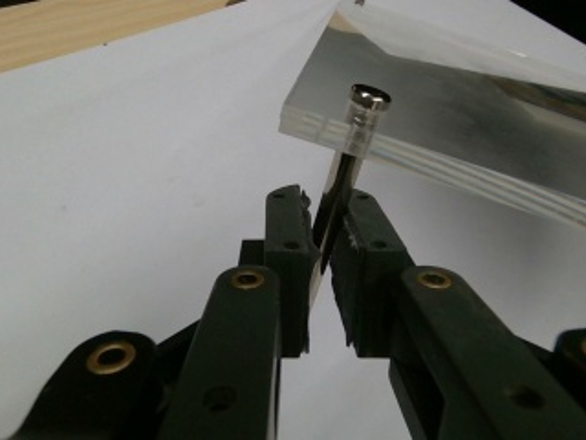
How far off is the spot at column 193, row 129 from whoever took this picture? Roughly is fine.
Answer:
24 cm
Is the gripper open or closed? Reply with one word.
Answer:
Open
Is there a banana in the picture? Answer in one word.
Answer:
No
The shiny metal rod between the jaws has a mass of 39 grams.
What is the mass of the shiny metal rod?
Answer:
The shiny metal rod has a mass of 39 grams.
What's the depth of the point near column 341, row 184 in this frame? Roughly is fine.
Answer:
10 cm
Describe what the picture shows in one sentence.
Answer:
A black gripper's two jaws are around a thin, shiny metal rod with a round top, next to a thick clear slab on a white surface.
